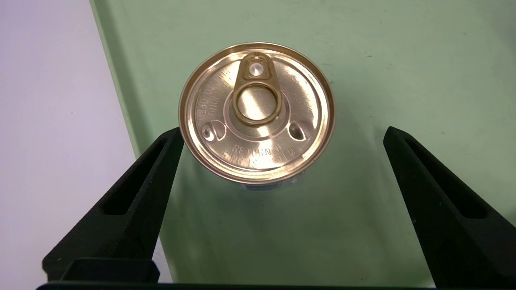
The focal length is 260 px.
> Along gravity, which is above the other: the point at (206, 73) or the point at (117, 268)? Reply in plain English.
Of the point at (206, 73) and the point at (117, 268), the point at (117, 268) is higher.
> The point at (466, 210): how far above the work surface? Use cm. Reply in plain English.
The point at (466, 210) is 5.6 cm above the work surface.
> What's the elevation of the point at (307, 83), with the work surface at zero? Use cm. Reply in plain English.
Measured up from the work surface, the point at (307, 83) is at 3.5 cm.
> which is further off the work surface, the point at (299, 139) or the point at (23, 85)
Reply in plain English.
Of the point at (299, 139) and the point at (23, 85), the point at (299, 139) is higher.
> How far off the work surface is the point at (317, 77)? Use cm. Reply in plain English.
Measured up from the work surface, the point at (317, 77) is at 3.6 cm.
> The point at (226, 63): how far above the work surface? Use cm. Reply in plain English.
Measured up from the work surface, the point at (226, 63) is at 3.7 cm.
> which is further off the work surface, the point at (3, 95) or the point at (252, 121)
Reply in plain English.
The one that's higher is the point at (252, 121).
